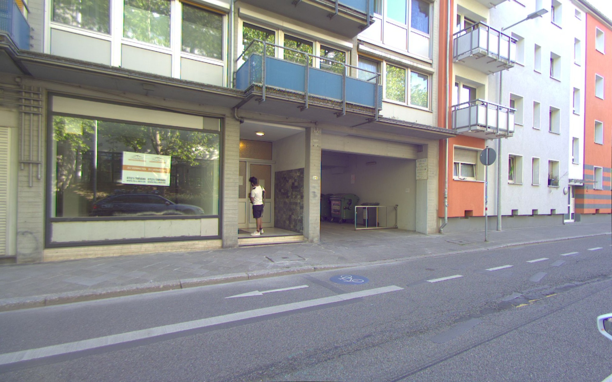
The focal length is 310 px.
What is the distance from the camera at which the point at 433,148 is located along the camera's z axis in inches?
484

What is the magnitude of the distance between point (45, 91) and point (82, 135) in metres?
5.38

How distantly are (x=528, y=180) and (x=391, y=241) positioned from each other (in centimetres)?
1067

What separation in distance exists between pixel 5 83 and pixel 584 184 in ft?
85.4

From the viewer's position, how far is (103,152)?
1669 cm

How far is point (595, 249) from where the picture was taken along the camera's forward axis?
934cm

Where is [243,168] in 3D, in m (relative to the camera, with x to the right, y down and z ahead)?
(-2.27, -0.83, 10.95)

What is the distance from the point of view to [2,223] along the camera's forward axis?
609 centimetres

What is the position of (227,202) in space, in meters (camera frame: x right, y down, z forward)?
(-2.11, 0.23, 8.19)

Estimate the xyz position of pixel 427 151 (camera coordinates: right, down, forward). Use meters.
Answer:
(4.61, -1.57, 12.17)

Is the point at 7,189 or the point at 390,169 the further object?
the point at 390,169

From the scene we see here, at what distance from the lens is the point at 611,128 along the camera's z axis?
2117cm

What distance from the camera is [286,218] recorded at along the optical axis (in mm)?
10606

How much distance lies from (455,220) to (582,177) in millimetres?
12047

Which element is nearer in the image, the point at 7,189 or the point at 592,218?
the point at 7,189

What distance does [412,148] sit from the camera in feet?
41.0

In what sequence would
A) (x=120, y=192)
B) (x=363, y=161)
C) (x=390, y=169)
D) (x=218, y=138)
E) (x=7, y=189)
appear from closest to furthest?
(x=7, y=189), (x=218, y=138), (x=390, y=169), (x=363, y=161), (x=120, y=192)

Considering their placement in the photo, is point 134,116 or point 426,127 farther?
point 426,127

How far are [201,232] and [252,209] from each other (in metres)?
1.69

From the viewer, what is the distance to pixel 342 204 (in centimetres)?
1523

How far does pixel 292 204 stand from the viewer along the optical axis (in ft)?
33.2

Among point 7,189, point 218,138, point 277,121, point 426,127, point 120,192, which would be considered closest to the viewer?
point 7,189

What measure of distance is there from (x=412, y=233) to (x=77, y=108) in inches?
414
